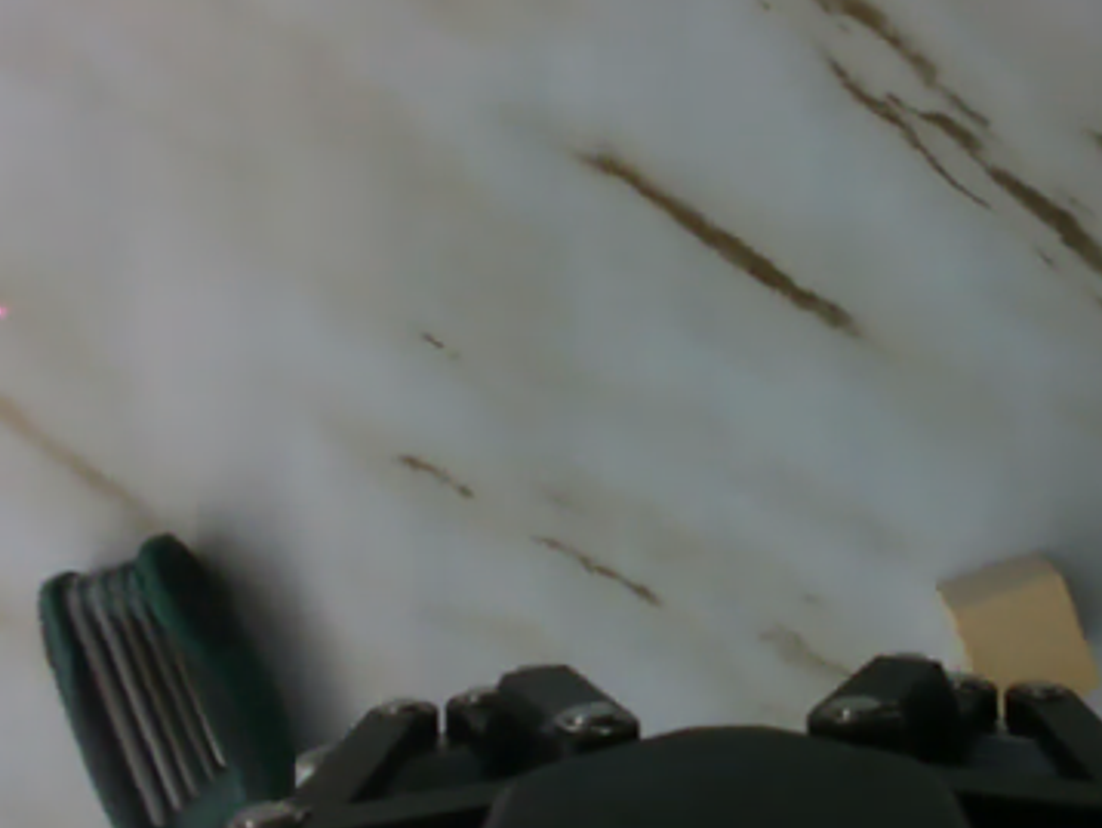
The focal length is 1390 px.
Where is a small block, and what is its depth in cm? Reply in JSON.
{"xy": [1008, 601], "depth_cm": 35.5}
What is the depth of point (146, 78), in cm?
37.8
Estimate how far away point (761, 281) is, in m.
0.380
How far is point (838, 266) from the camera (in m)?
0.380
